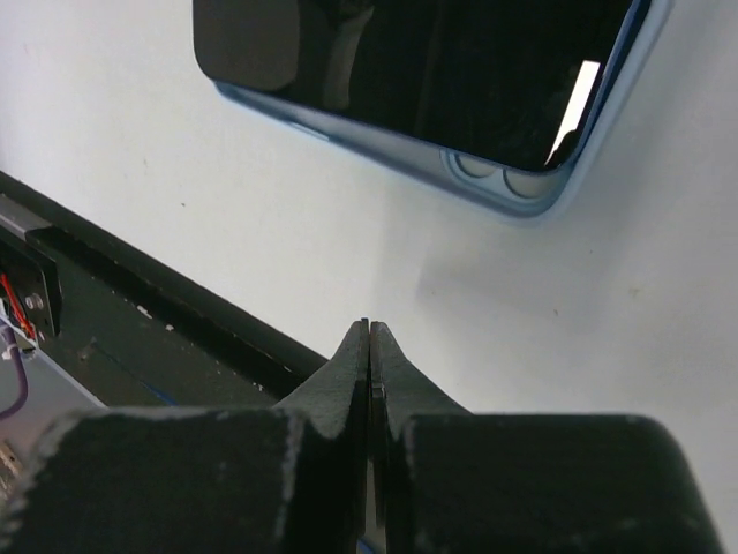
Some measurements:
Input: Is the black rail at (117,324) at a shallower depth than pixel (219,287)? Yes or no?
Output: No.
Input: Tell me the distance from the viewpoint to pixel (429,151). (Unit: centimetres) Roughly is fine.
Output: Around 15 cm.
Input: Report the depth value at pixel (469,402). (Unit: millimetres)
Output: Around 179 mm.
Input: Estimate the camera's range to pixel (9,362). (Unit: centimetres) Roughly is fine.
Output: Around 46 cm.
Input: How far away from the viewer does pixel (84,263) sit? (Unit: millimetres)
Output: Around 322 mm.
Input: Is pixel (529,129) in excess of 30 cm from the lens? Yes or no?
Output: No.
